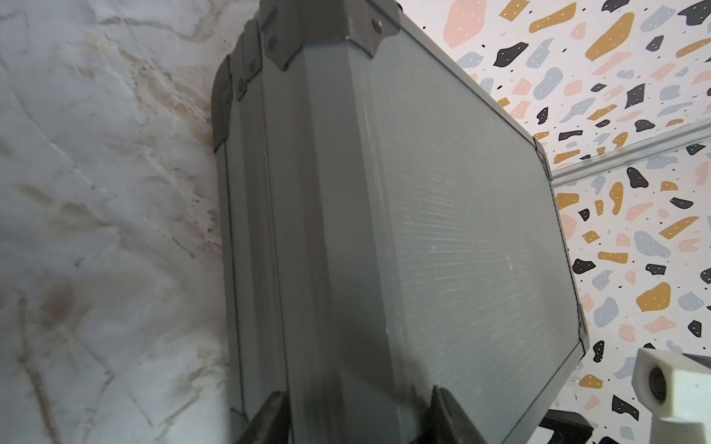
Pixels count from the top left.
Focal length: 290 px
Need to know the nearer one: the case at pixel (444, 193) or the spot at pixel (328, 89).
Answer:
The spot at pixel (328, 89) is nearer.
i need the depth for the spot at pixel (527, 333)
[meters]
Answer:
0.164 m or so.
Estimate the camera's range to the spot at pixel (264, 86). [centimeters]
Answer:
Maybe 11.8 cm.
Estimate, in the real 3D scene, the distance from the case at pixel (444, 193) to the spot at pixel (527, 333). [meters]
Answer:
roughly 0.099 m
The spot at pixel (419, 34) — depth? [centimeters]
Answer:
Close to 14.6 cm.
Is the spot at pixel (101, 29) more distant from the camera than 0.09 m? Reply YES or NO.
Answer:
YES
